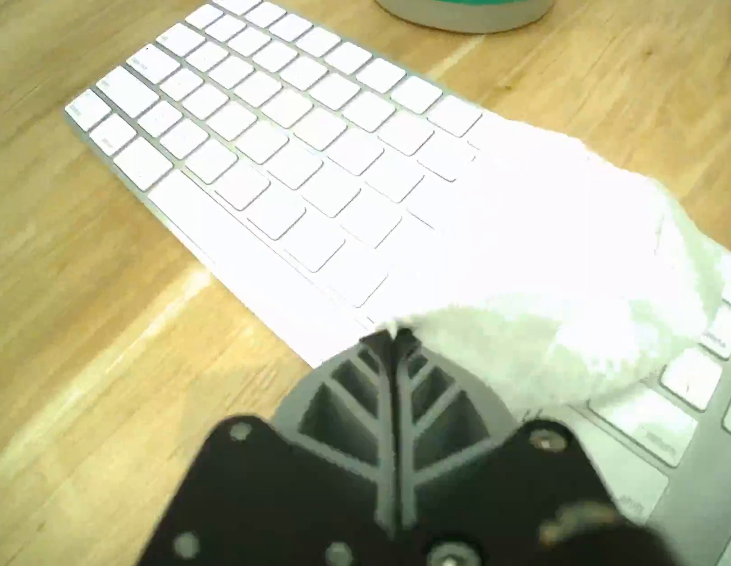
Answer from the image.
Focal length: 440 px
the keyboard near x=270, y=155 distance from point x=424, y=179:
6.0 cm
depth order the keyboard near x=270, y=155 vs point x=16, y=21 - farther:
point x=16, y=21
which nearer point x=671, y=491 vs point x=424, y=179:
point x=671, y=491
